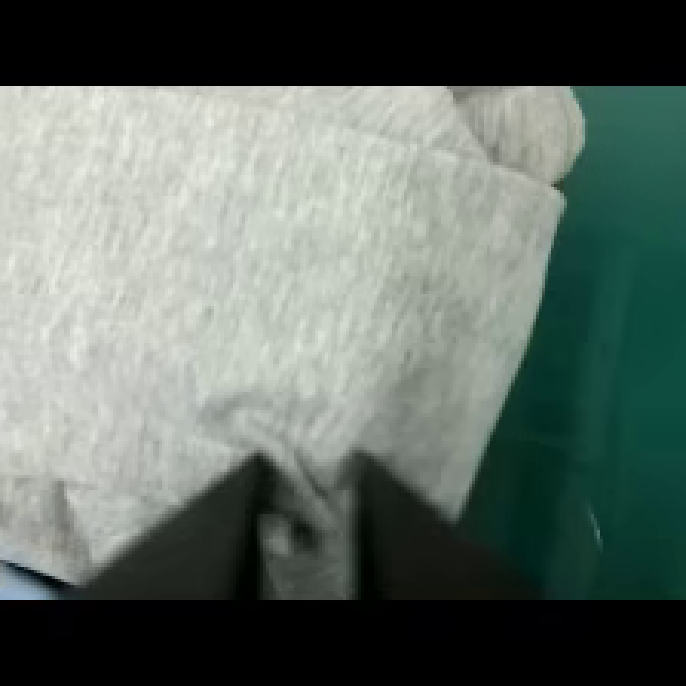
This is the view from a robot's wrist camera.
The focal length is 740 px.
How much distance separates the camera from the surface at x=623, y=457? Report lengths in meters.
That's 0.203 m.
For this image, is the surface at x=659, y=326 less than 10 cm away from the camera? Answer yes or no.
No
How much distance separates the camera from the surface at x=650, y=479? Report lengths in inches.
7.9 in, roughly.
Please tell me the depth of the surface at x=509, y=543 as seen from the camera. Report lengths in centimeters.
Its depth is about 20.3 cm.
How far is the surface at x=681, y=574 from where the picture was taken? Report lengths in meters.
Approximately 0.196 m.
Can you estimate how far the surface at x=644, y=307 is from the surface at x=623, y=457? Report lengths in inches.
~1.7 in
